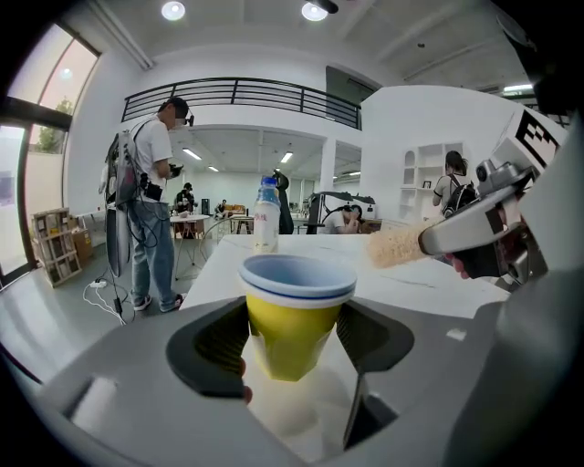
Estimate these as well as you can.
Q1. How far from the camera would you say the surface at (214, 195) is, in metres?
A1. It's about 4.977 m away.

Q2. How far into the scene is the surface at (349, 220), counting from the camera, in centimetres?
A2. 155.9 cm.

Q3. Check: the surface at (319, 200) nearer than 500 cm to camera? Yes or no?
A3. Yes.

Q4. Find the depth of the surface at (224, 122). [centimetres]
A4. It's roughly 208.4 cm from the lens.

